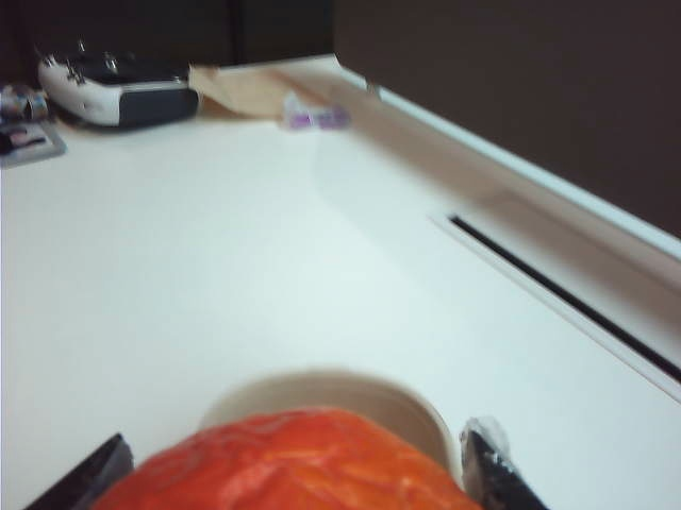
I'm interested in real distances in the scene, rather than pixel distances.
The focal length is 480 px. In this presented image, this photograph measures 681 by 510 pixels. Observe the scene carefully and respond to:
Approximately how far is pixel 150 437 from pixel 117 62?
476 mm

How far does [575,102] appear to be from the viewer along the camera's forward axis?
45.4 cm

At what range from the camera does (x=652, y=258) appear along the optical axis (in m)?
0.437

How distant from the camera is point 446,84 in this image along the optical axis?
0.585 metres

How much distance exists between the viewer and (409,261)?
0.414 m

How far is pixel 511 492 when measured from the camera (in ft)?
0.263

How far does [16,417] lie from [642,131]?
498mm

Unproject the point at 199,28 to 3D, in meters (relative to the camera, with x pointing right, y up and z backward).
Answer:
(-0.333, 0.510, -1.100)

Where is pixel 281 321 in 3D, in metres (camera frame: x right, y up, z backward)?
(-0.047, -0.049, -0.346)

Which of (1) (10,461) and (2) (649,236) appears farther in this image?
(2) (649,236)

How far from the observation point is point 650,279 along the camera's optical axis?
411mm

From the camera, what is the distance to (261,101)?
0.701m

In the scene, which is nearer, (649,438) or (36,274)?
(649,438)

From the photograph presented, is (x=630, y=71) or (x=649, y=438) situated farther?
(x=630, y=71)

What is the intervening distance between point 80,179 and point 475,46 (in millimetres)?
438

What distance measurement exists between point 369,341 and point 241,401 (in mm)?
116

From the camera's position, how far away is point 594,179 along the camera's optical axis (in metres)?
0.467

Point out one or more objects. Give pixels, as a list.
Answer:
- orange (288, 462)
